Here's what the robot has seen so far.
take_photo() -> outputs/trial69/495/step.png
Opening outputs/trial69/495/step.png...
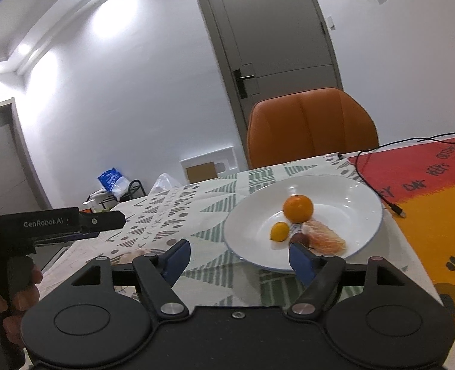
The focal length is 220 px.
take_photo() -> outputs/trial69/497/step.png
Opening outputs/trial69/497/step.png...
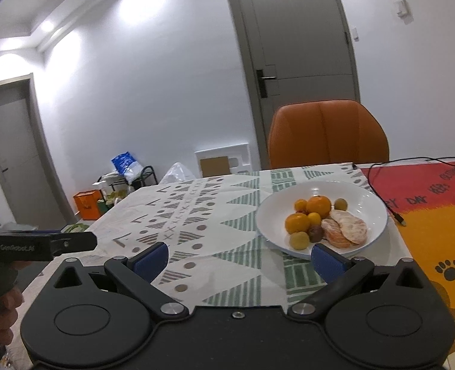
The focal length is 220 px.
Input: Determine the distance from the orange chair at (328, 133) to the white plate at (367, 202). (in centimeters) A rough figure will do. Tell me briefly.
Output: Close to 55 centimeters.
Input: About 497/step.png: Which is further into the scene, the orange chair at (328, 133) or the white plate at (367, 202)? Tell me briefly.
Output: Farther: the orange chair
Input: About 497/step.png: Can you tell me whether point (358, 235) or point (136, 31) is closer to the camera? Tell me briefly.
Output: It looks like point (358, 235) is nearer.
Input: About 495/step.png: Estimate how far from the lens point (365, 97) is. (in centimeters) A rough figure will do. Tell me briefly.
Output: Its depth is about 115 centimeters.
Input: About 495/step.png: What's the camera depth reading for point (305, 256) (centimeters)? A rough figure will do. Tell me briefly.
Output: That's 10 centimeters.
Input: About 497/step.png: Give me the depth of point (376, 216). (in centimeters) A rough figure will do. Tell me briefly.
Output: Somewhere near 28 centimeters.
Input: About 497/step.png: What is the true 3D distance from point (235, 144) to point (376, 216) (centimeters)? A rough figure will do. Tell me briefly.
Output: It's about 161 centimeters.
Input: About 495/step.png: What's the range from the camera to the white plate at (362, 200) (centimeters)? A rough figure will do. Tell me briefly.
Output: Roughly 26 centimeters.
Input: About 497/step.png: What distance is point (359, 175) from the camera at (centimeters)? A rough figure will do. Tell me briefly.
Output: It's 45 centimeters away.
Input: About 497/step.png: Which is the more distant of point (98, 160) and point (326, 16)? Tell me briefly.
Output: My answer is point (98, 160).
